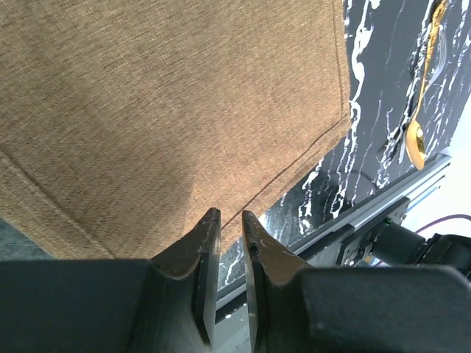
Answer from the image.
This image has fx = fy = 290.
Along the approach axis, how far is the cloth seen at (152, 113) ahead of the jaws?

Approximately 1.5 inches.

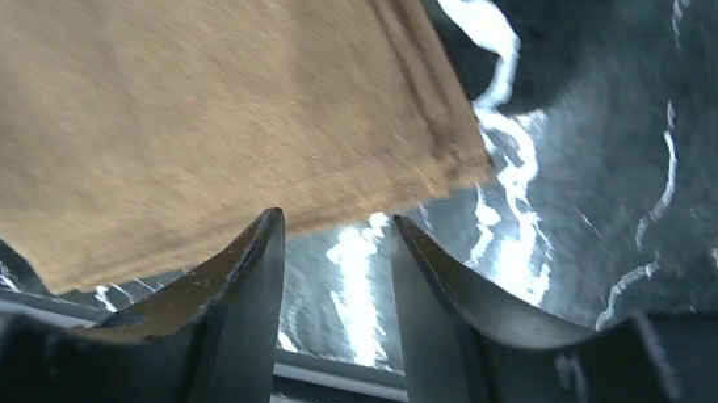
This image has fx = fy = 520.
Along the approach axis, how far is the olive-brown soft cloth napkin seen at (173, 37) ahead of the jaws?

Approximately 2.8 inches.

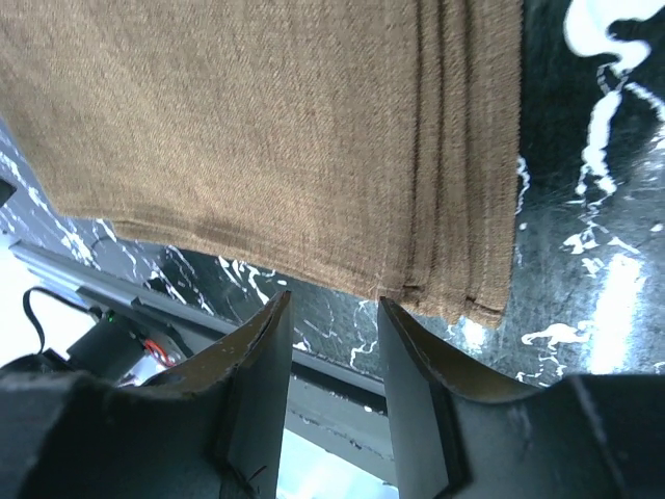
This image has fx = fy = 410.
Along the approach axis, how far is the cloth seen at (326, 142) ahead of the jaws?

Approximately 1.3 inches.

